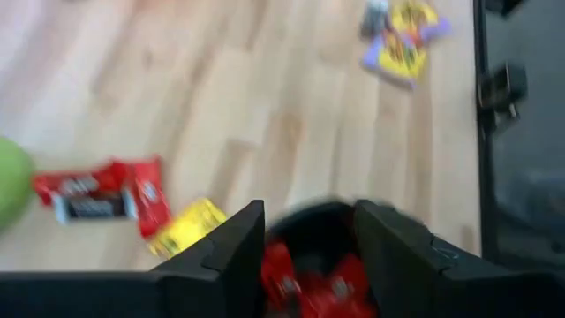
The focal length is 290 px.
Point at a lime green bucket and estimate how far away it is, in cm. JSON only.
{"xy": [16, 164], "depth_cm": 27.7}
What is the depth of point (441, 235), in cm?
33.1
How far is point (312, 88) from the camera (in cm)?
37.8
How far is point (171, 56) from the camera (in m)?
0.372
